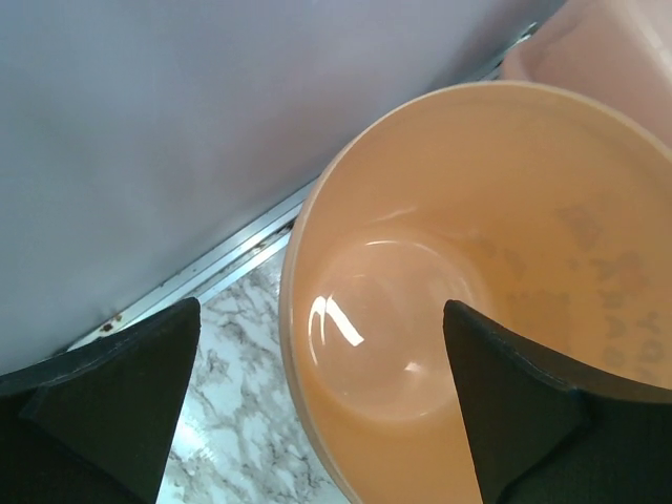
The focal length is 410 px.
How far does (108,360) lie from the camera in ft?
0.294

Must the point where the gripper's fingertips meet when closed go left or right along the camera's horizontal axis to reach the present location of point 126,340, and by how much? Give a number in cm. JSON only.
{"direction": "left", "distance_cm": 4.6}

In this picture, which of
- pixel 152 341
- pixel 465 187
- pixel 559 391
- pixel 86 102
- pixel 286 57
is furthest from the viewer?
pixel 465 187

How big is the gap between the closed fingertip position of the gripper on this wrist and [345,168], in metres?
0.090

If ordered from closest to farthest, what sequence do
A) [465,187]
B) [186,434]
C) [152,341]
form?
1. [152,341]
2. [465,187]
3. [186,434]

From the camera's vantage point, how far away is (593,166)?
25.0cm

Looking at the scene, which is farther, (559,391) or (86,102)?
(86,102)

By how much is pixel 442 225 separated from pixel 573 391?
32.7 cm

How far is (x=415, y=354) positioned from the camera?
426 mm

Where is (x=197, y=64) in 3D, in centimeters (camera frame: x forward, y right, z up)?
(19.2, -6.7, 9.0)

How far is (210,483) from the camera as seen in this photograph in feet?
1.225

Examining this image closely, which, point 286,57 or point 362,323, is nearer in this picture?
point 286,57

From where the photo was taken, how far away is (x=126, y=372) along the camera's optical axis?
9.6 cm

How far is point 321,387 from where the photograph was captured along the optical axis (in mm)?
402

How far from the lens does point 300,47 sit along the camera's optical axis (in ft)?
0.764

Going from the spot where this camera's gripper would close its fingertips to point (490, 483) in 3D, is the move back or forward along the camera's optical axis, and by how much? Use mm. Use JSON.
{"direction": "back", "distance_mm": 45}

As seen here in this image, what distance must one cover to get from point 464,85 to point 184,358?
0.598 feet

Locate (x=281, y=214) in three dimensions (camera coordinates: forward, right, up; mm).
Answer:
(453, -63, 47)

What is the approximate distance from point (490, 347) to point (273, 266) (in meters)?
0.338

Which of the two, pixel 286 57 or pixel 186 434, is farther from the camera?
pixel 186 434

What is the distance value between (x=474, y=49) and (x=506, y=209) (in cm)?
20.8

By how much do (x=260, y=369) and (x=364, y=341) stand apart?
0.107 m

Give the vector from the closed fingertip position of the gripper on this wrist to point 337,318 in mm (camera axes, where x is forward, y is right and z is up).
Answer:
(272, 5, -44)

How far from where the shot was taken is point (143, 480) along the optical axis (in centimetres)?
10.5

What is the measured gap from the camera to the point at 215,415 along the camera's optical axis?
386 mm

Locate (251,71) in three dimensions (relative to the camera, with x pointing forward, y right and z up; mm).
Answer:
(223, -48, 101)
